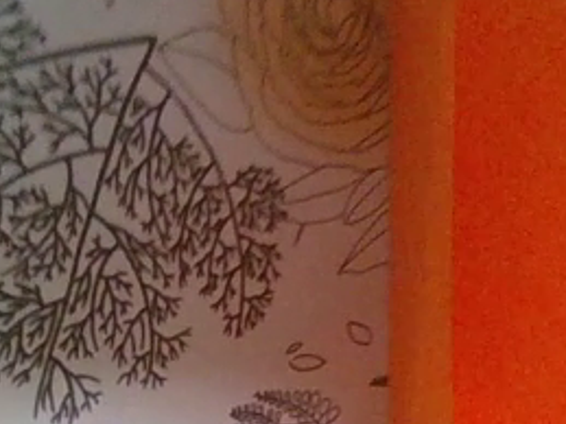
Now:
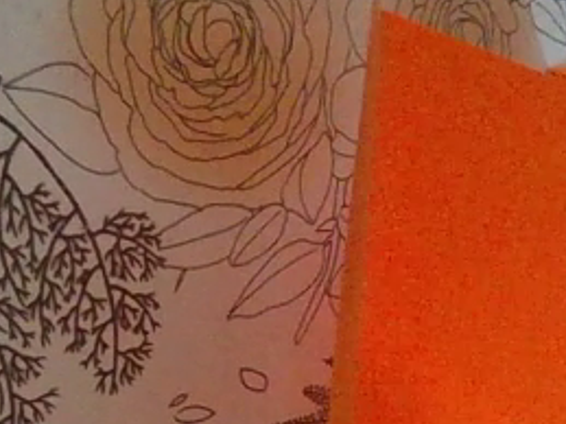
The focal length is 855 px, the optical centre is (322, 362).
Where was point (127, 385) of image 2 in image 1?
[250, 330]
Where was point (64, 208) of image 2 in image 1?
[204, 160]
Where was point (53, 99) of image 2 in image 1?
[199, 61]
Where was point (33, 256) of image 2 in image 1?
[176, 203]
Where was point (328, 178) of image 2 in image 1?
hidden
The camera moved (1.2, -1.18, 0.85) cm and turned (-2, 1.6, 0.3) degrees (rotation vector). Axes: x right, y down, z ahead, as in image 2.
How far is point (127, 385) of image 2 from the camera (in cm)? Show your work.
Match in image 1: (250, 330)
Lens distortion: small
Without the rotation = (250, 330) rotated by (2, -1.6, -0.3) degrees = (225, 300)
Disparity in x = 225 - 127 = 98 px
Pixels from centre = 225 - 322 = -97 px
Depth = (focal length * move right - pixels from centre * move ahead) / disparity = (855 * 1.2 - (-97) * 0.85) / 98 = (1026 - (-82.45)) / 98 = 1108.45 / 98 = 11.3 cm
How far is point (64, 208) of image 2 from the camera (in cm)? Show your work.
Match in image 1: (204, 160)
Lens distortion: small
Without the rotation = (204, 160) rotated by (2, -1.6, -0.3) degrees = (177, 128)
Disparity in x = 177 - 64 = 113 px
Pixels from centre = 177 - 322 = -145 px
Depth = (focal length * move right - pixels from centre * move ahead) / disparity = (855 * 1.2 - (-145) * 0.85) / 113 = (1026 - (-123.25)) / 113 = 1149.25 / 113 = 10.2 cm
